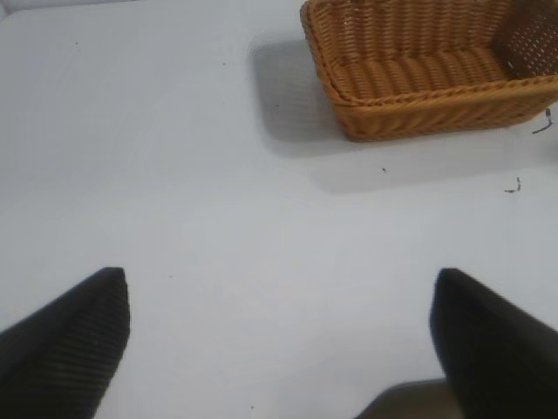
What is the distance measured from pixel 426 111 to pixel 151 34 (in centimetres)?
35.5

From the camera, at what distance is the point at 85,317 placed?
0.322 feet

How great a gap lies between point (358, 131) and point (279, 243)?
0.431ft

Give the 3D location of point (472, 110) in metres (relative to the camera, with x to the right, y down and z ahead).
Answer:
(0.168, -0.078, 0.405)

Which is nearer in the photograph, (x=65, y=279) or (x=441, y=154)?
(x=65, y=279)

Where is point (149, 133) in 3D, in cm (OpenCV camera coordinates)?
(-13.7, -6.6, 46.0)

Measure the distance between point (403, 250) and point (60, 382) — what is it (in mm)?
321

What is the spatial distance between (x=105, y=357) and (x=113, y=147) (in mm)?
374

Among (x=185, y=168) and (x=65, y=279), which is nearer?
(x=65, y=279)

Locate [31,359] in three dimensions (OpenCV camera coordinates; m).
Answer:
(-0.044, 0.028, 0.079)

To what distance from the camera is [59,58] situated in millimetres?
533

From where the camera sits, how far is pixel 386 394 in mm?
308

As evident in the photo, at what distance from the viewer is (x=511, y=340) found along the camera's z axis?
0.087 metres

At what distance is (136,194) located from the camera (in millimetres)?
415

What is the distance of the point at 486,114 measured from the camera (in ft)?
1.377

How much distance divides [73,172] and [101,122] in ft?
0.218

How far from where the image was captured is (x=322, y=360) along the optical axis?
322 millimetres

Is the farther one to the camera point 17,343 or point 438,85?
point 438,85

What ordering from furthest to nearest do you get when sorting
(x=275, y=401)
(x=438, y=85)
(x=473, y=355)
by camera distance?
(x=438, y=85) → (x=275, y=401) → (x=473, y=355)

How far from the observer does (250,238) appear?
1.263 feet

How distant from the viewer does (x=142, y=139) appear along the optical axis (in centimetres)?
45.5

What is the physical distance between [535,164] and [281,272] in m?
0.267

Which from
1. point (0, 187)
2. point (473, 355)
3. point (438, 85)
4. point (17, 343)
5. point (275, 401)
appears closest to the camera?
point (17, 343)
